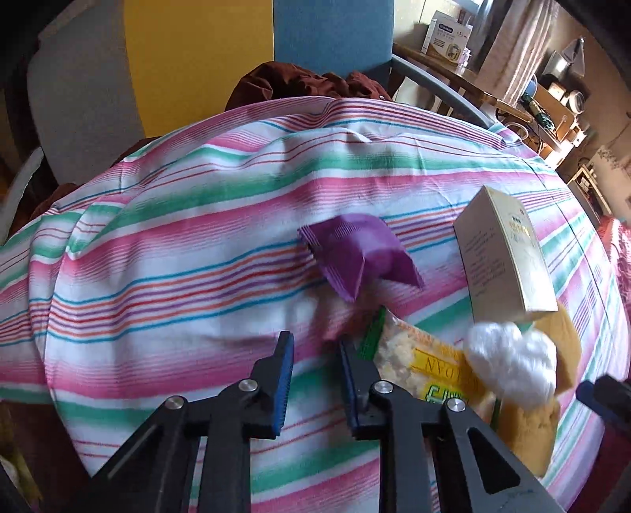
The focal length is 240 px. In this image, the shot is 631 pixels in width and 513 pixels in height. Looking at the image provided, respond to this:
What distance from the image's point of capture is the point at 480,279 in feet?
0.477

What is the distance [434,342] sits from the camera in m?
0.115

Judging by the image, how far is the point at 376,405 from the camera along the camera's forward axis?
73 millimetres

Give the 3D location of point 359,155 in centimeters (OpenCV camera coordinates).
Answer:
(3.7, -9.6, 17.5)

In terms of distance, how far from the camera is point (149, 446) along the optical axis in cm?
4.7

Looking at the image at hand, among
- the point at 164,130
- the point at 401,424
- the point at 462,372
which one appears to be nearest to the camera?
the point at 401,424

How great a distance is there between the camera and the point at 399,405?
6.8 centimetres

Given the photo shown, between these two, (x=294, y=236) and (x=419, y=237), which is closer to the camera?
(x=294, y=236)

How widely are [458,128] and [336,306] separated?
0.326 metres

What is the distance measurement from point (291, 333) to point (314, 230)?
2.31 inches

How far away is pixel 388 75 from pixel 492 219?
2.437 feet

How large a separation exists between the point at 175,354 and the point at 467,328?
0.188 m

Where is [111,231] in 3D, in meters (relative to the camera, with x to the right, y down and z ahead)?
(-0.151, -0.033, 0.131)

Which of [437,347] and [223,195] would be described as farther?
[223,195]

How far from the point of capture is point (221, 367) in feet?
0.380

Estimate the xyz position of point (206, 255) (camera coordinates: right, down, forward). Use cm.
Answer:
(-6.7, -1.3, 14.1)

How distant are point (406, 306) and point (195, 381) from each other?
0.132 metres

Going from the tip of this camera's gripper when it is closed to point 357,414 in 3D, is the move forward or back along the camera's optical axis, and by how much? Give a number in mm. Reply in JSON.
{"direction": "back", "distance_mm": 61}

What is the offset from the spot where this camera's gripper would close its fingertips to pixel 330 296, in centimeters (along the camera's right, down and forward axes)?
(1.0, -2.3, 1.0)

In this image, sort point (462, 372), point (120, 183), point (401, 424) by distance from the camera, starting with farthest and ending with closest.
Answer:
point (120, 183)
point (462, 372)
point (401, 424)

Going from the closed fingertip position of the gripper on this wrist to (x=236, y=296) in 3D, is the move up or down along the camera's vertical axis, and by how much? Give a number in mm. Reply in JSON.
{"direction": "up", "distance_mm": 23}

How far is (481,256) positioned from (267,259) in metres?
0.149

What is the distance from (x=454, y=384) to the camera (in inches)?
4.05

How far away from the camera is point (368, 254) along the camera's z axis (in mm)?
114

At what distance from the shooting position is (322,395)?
0.380ft

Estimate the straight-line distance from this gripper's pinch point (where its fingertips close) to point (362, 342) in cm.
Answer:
2.8

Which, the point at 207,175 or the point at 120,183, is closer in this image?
the point at 207,175
